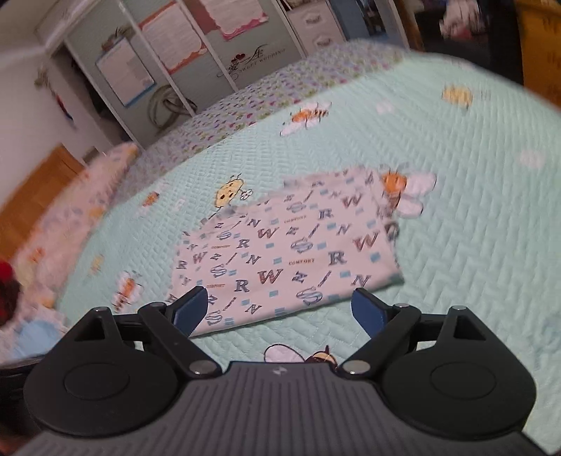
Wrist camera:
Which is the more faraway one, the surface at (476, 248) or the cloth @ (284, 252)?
The cloth @ (284, 252)

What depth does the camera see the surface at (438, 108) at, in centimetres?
44.2 centimetres

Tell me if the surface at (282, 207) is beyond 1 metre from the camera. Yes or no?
No

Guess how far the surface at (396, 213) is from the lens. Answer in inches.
13.4 inches

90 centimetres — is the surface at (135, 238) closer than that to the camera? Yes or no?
Yes

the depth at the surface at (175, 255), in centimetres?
52.3 centimetres

